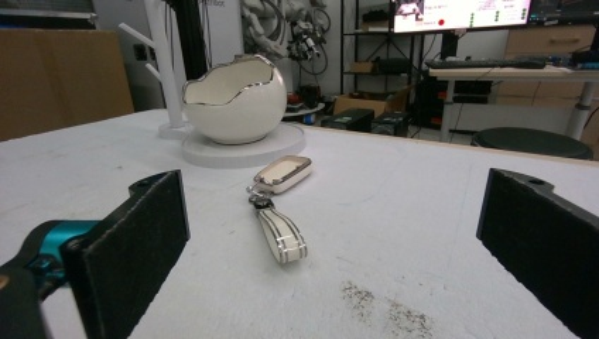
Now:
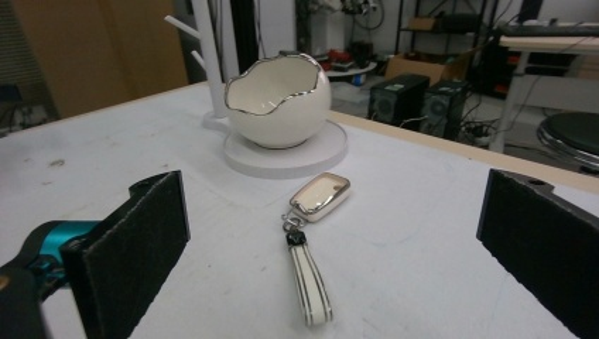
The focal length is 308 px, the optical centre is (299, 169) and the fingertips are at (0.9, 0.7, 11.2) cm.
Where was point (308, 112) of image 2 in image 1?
[265, 104]
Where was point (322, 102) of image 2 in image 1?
[278, 97]
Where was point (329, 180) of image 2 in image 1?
[291, 161]
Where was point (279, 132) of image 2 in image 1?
[238, 124]
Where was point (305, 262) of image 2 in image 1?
[276, 217]
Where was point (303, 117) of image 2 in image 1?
[260, 109]
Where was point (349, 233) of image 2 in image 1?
[315, 199]
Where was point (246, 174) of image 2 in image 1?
[207, 167]
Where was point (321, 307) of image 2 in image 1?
[295, 244]
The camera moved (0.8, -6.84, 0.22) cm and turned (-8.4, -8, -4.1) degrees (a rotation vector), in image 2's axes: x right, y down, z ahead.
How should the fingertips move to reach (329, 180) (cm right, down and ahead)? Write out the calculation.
Same point in image 1: (291, 161)
Lens distortion: small
Corrected for the turn = (291, 161) rotated by (8.4, 8, 4.1) degrees = (337, 116)
Parallax in y = 116 - 180 = -64 px
Pixels from centre = 116 - 169 = -53 px
Depth = (focal length * move down - pixels from centre * move ahead) / parallax = (308 * (-6.84) - (-53) * 0.22) / (-64) = (-2106.72 - (-11.66)) / (-64) = -2095.06 / (-64) = 32.7 cm
Right of the camera = (x - centre x) * depth / focal length = (329 - 299) * 32.7 / 308 = 3.2 cm
Down from the camera = (y - centre y) * depth / focal length = (180 - 169) * 32.7 / 308 = 1.2 cm
Offset = (right, down, depth) - fingertips = (3.2, 1.2, 32.7) - (0.9, 0.7, 11.2) = (2.3, 0.5, 21.5) cm
If I closed now, would that point be between the fingertips? no
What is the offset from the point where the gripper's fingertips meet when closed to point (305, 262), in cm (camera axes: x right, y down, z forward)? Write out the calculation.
Same point in image 1: (276, 217)
Lens distortion: small
Corrected for the turn = (276, 217) rotated by (8.4, 8, 4.1) degrees = (317, 171)
Parallax in y = 171 - 262 = -91 px
Pixels from centre = 171 - 169 = 2 px
Depth = (focal length * move down - pixels from centre * move ahead) / parallax = (308 * (-6.84) - 2 * 0.22) / (-91) = (-2106.72 - 0.44) / (-91) = -2107.16 / (-91) = 23.2 cm
Right of the camera = (x - centre x) * depth / focal length = (305 - 299) * 23.2 / 308 = 0.5 cm
Down from the camera = (y - centre y) * depth / focal length = (262 - 169) * 23.2 / 308 = 7.0 cm
Offset = (right, down, depth) - fingertips = (0.5, 7.0, 23.2) - (0.9, 0.7, 11.2) = (-0.4, 6.3, 12.0) cm
If I closed now, would that point be between the fingertips? no
